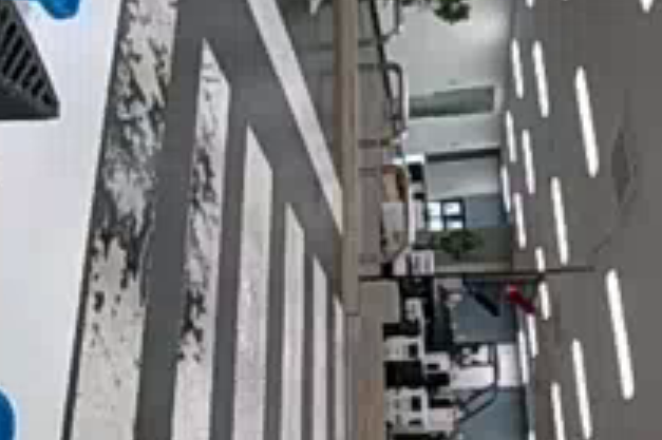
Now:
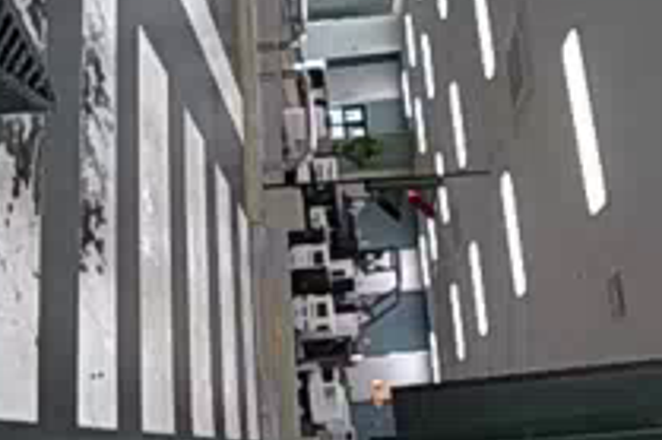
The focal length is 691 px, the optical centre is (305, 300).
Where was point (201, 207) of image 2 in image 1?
[298, 297]
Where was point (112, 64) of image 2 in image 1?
[221, 162]
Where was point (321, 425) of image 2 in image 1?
out of view
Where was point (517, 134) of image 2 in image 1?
[624, 232]
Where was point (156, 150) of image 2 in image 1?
[258, 242]
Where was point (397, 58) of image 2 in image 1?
[497, 154]
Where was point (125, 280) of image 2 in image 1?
[221, 369]
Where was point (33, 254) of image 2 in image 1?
[135, 343]
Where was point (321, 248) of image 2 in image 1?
[416, 341]
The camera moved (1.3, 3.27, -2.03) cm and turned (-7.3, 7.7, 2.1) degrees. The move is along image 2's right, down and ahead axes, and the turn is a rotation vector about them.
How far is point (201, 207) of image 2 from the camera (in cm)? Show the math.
Same point in image 1: (298, 297)
Lens distortion: small
Without the rotation = (298, 297) rotated by (7.3, -7.7, -2.1) degrees = (202, 210)
Parallax in y = 210 − 207 = 3 px, too small to triangulate
Depth ≈ 497.9 cm
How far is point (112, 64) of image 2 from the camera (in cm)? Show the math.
Same point in image 1: (221, 162)
Lens distortion: small
Without the rotation = (221, 162) rotated by (7.3, -7.7, -2.1) degrees = (113, 67)
Parallax in y = 67 − 64 = 3 px, too small to triangulate
Depth ≈ 332.8 cm
